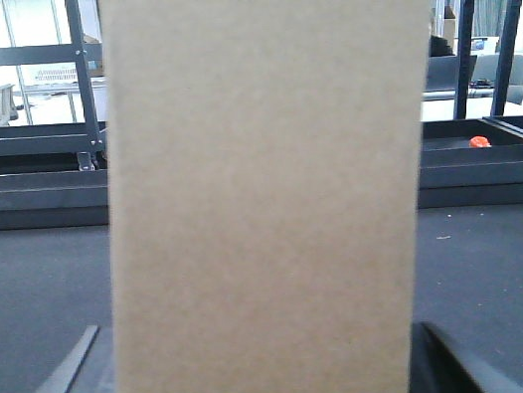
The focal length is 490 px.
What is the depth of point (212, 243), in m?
0.078
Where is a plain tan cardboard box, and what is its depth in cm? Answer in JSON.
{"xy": [263, 229], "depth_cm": 7.7}
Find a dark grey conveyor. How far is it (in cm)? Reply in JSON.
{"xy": [5, 289], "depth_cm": 76.8}
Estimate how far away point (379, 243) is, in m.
0.080
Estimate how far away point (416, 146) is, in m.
0.079
